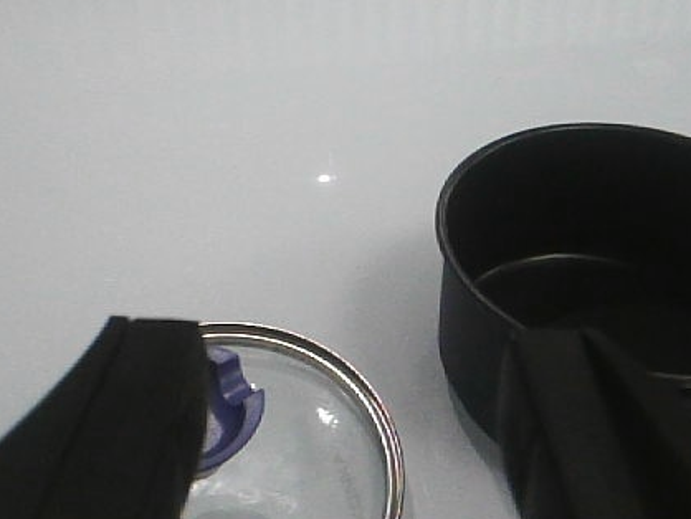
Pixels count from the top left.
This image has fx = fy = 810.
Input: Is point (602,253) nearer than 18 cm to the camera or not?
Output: No.
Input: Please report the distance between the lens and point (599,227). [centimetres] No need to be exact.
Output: ~44 cm.
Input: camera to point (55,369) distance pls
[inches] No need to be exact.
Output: ~16 in.
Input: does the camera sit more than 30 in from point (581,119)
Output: No.
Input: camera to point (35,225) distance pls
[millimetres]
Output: ~496 mm.
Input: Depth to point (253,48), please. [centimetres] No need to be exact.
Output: ~67 cm.
